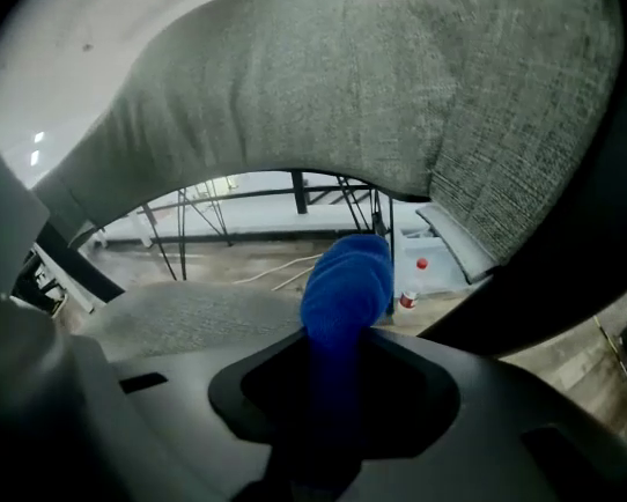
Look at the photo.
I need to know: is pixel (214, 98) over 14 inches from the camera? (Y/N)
N
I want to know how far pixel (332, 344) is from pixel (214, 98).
Somewhere around 10.1 inches.
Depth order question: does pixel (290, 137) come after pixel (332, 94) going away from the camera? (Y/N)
Y
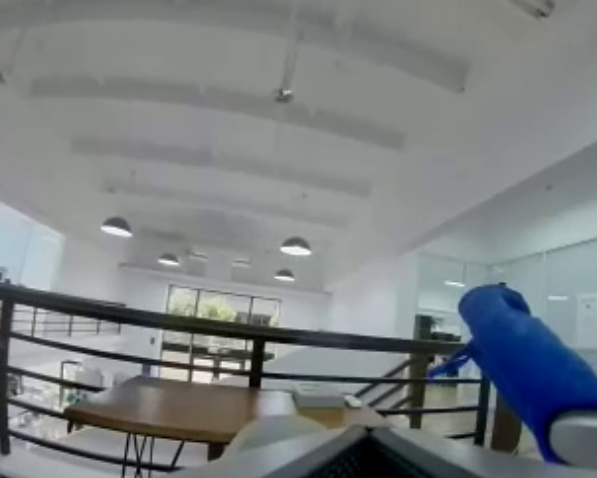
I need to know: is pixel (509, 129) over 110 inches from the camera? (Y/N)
N
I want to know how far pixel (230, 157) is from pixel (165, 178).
Somewhere around 54.5 inches.
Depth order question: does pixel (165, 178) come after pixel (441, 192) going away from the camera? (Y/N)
Y
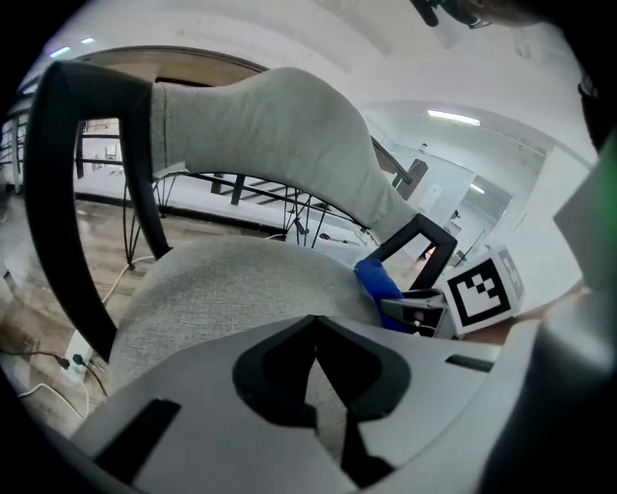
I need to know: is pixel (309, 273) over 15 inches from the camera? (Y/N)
N
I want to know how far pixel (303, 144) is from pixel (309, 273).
Somewhere around 10.7 inches.
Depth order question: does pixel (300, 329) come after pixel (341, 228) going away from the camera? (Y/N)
N
